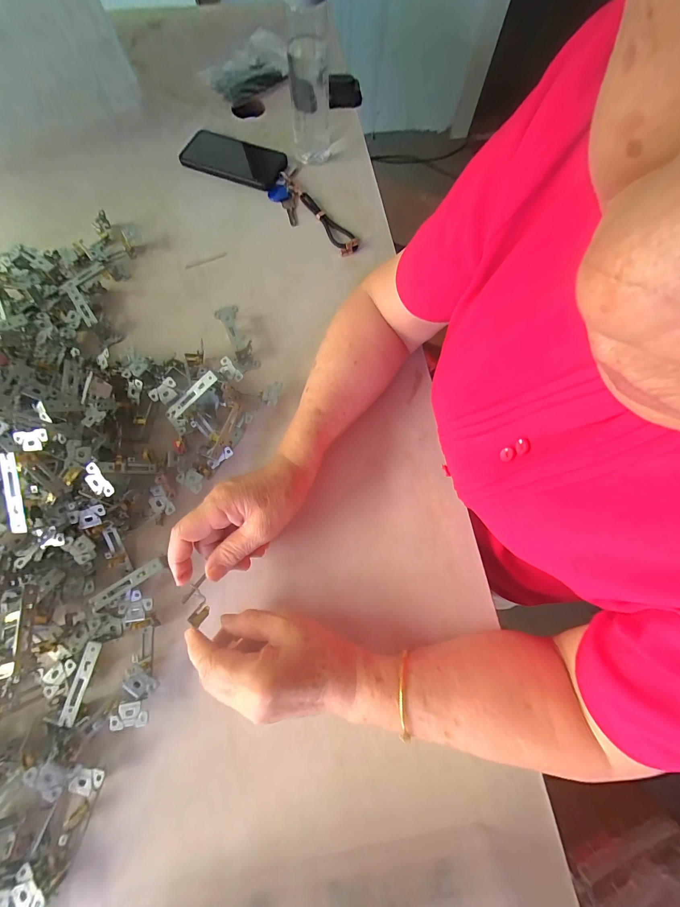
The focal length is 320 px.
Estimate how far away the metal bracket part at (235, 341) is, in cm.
42.7
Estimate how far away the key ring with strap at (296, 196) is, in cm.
50.3
